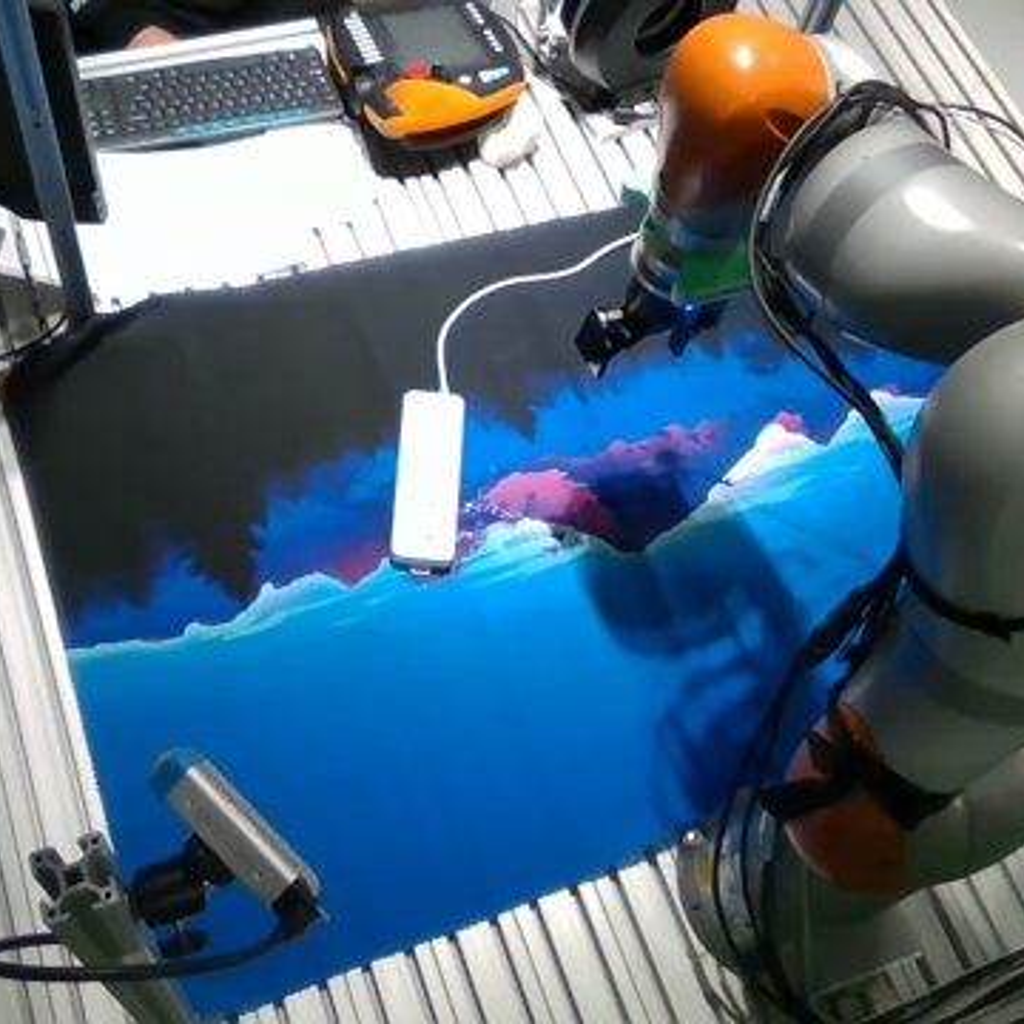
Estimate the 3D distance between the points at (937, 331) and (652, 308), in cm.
39.6
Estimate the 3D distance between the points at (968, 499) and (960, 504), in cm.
0.7
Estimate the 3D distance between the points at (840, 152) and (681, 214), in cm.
21.2
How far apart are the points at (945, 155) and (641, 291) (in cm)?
38.1
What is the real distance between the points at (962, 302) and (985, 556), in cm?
17.8
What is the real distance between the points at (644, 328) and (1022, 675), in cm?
54.0
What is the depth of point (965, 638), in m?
0.832
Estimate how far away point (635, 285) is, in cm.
121.7
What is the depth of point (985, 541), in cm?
73.9
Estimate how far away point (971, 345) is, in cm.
84.2
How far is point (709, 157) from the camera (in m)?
0.994
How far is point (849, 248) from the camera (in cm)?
85.0
